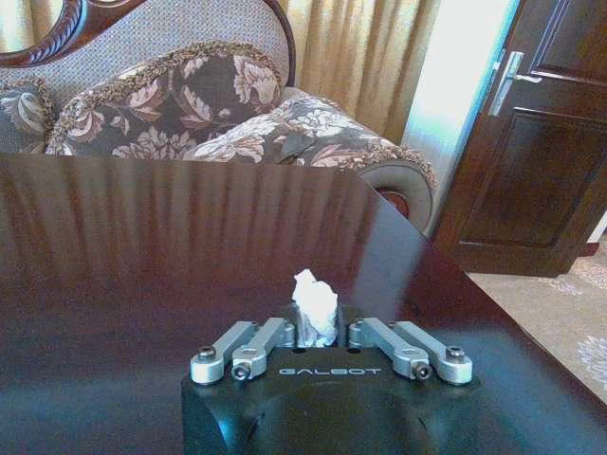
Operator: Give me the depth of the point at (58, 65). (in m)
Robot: 1.27 m
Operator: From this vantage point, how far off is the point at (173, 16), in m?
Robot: 1.29 m
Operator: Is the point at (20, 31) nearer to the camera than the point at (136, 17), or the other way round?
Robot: the point at (136, 17)
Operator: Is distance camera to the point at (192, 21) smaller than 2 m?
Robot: yes
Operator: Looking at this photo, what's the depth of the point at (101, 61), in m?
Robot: 1.28 m
